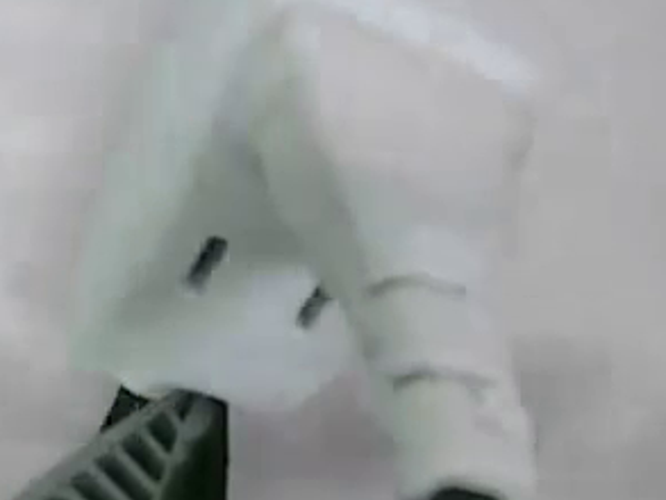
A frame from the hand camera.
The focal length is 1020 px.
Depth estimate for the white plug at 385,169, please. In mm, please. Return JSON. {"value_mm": 92}
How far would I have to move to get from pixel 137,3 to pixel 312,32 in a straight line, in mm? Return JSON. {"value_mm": 24}
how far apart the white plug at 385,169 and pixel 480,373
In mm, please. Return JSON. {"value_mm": 20}
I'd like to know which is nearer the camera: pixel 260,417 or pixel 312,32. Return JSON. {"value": "pixel 312,32"}
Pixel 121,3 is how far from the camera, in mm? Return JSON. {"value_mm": 108}
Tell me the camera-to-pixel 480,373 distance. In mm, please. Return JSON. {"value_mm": 88}
